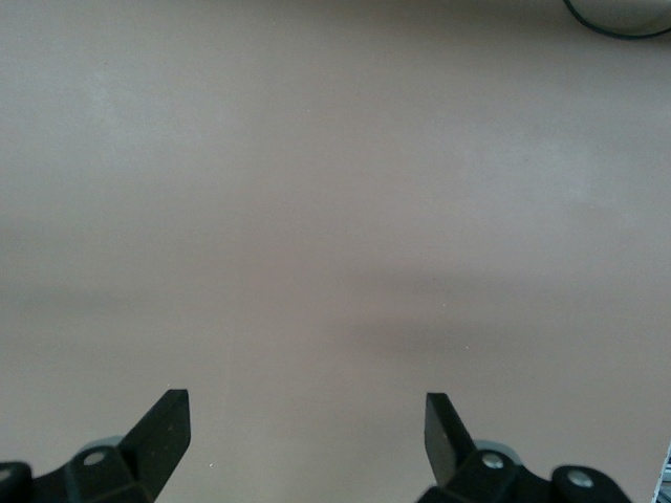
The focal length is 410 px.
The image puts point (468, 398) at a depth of 63.7 centimetres.
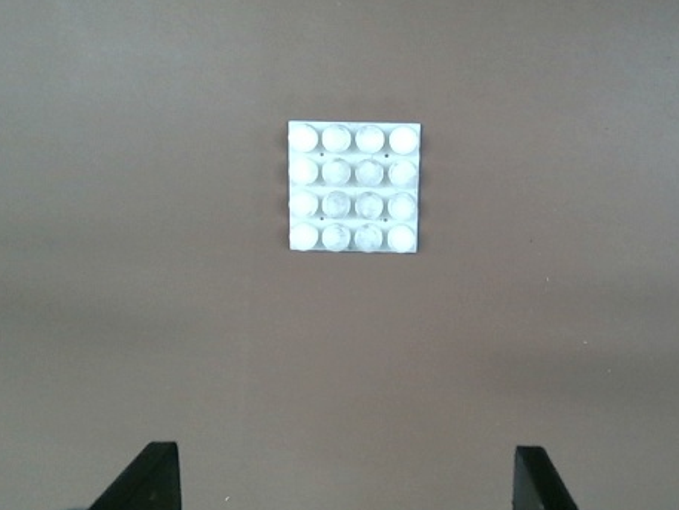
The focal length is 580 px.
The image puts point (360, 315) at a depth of 60.0 centimetres.
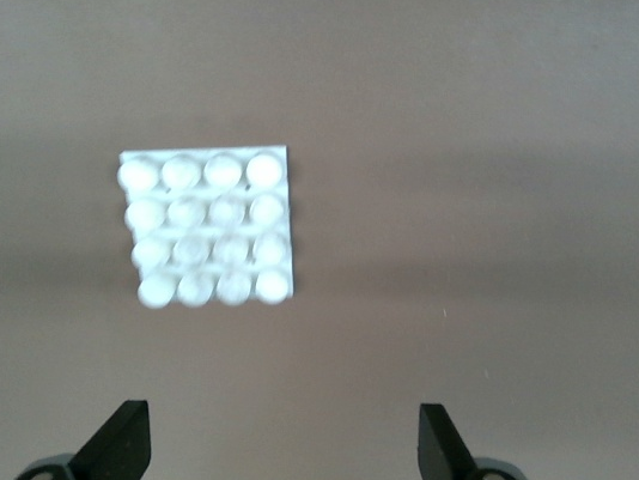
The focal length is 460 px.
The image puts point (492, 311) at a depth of 41.7 centimetres.
